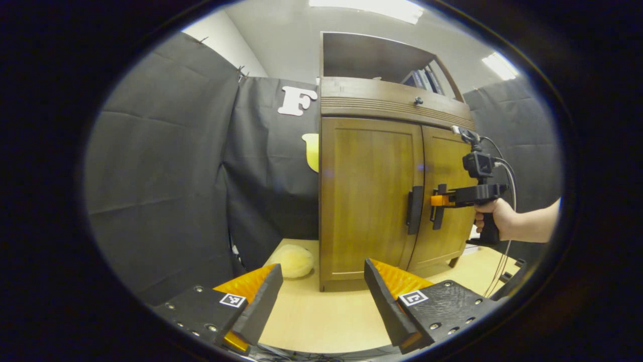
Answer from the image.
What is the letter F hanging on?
The letter F is on the black fabric to the left of the cabinet.
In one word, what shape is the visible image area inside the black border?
Round
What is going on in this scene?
A wooden cabinet with two closed doors stands in front of black fabric. On the right, a person's hand holds a black gripper device near one of the door handles. Two gripper jaws with orange inner parts are visible at the bottom of the view.
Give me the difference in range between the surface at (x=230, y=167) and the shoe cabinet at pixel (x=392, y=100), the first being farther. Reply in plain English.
The distance from the camera to the surface at (x=230, y=167) minus the distance to the shoe cabinet at pixel (x=392, y=100) comes out to 0.460 m.
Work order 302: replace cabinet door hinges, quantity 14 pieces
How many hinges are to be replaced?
14 pieces
